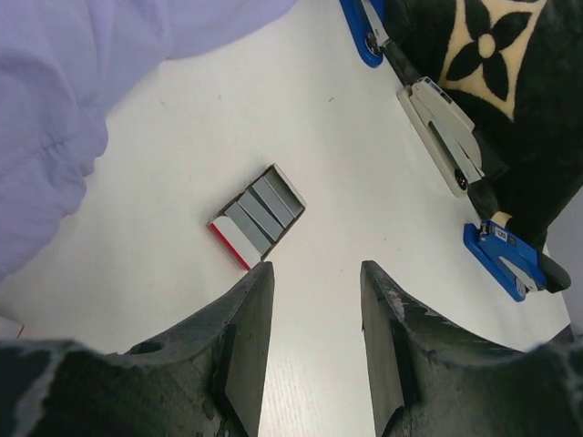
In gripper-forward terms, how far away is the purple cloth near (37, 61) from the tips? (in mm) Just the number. 33
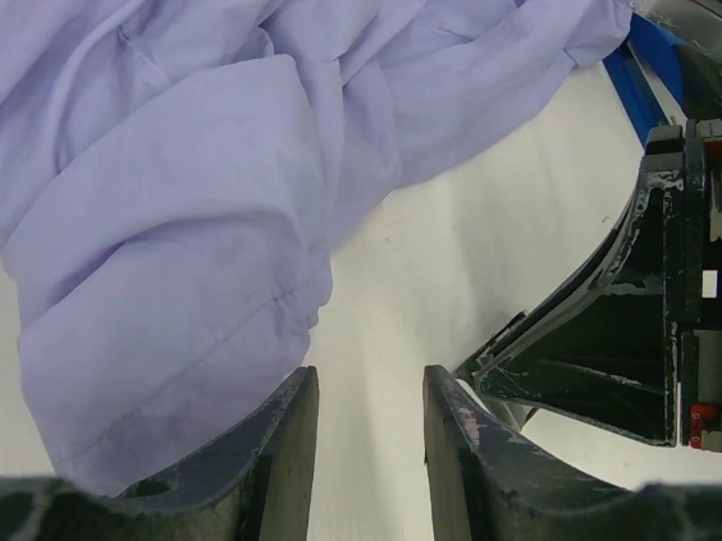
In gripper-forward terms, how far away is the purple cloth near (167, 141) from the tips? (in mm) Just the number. 63
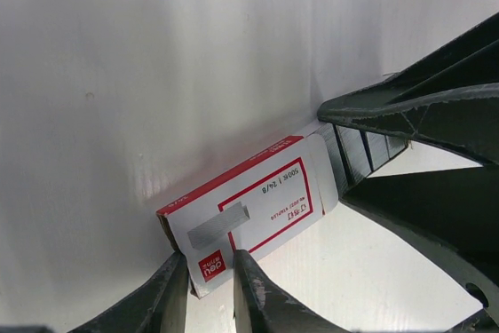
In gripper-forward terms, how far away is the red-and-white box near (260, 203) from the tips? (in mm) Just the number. 16
